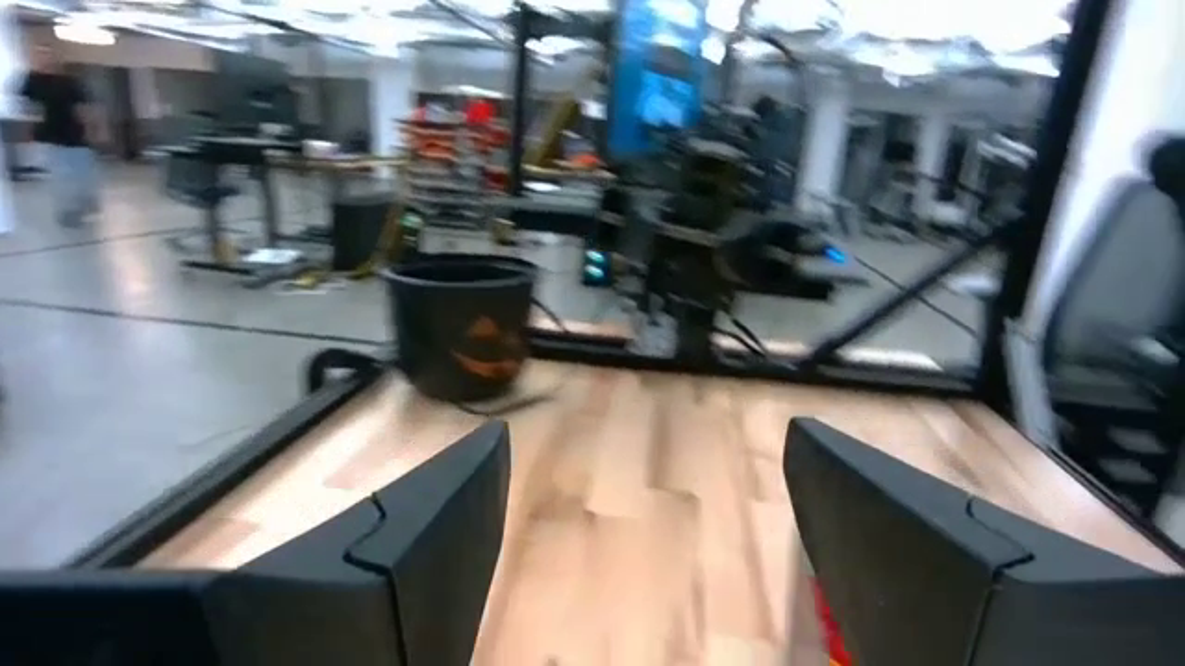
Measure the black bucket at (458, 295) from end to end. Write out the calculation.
Physical size ≈ 13.5 cm
Endpoints: (393, 327), (524, 327)
Size in the image = 524 - 393 = 131 px
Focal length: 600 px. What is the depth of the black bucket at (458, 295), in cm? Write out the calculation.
Distance from the camera = focal length × physical size / size in the image = 600 × 13.5 / 131 = 61.8 cm
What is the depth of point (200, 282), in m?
3.923
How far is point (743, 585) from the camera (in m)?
0.400
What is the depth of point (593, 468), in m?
0.532
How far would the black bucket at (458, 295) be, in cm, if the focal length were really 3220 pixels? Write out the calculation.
Distance from the camera = focal length × physical size / size in the image = 3220 × 13.5 / 131 = 331.8 cm
